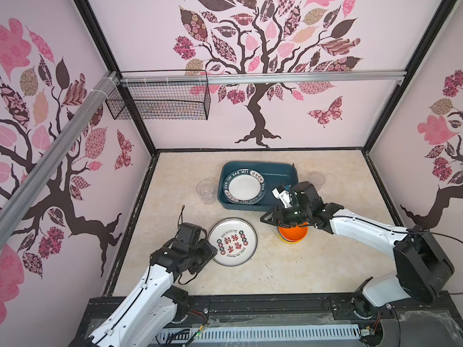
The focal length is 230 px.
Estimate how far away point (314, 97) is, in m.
1.057
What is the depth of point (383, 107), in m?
1.084
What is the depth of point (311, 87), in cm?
101.1
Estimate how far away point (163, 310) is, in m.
0.602
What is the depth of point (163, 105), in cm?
107.1
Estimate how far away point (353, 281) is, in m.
0.816
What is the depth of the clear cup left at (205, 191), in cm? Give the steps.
Edges: (205, 179), (205, 203)
Actual span: about 11.2 cm
Apparent span = 203 - 179 = 24 px
Depth = focal length * actual span / apparent span = 230 * 11.2 / 24 = 107.3 cm
